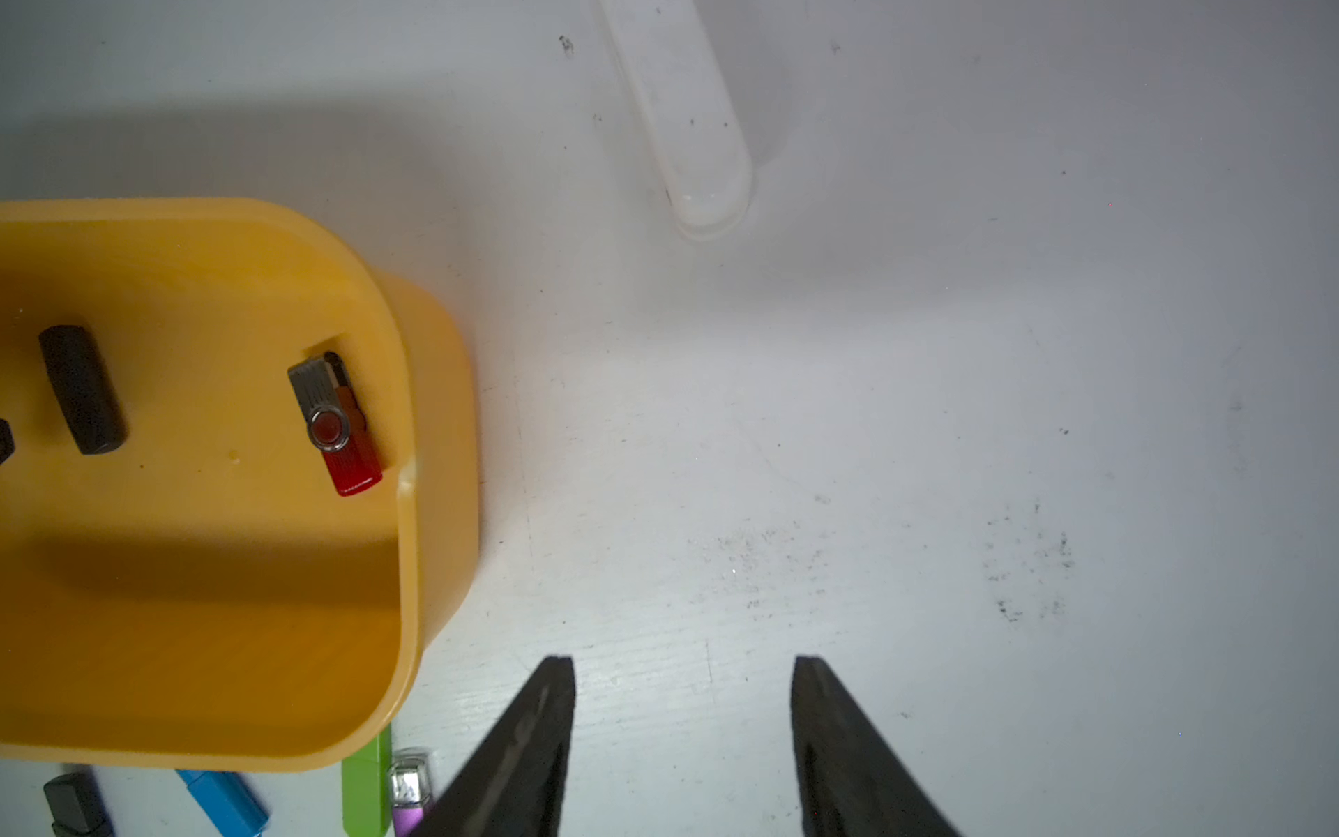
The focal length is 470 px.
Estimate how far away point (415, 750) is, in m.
0.216
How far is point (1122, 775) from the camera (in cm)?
19.9
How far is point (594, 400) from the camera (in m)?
0.195
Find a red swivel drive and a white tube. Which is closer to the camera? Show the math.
Red swivel drive: pixel (334, 419), depth ~ 18.9 cm
White tube: pixel (680, 123), depth ~ 15.0 cm
Comparison: 15.0 < 18.9
Closer: white tube
